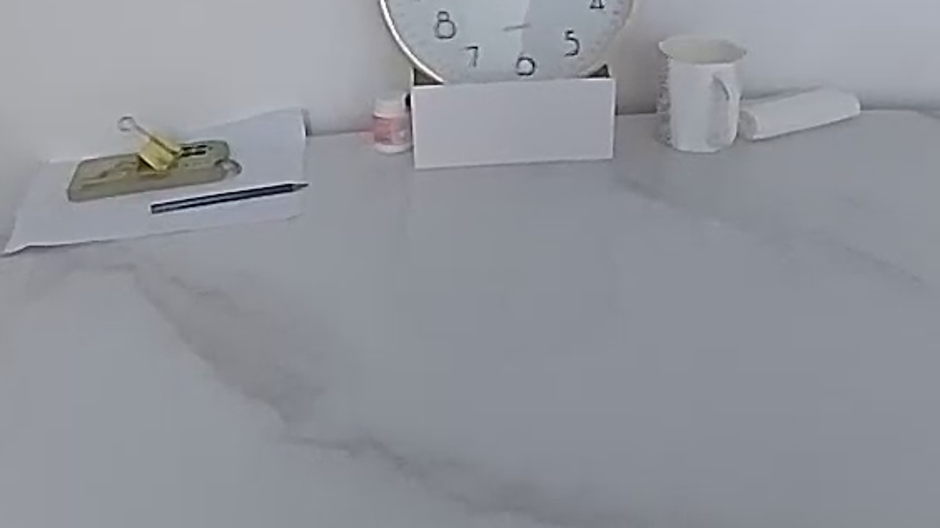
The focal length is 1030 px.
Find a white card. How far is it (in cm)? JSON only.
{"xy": [513, 126], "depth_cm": 94.2}
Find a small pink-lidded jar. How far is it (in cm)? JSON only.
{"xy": [393, 126], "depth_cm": 97.3}
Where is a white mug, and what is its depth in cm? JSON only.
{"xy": [702, 92], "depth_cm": 94.4}
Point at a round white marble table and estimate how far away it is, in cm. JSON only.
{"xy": [553, 478], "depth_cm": 63.4}
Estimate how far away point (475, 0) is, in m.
0.935
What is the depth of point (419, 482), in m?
0.631
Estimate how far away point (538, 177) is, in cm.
93.9
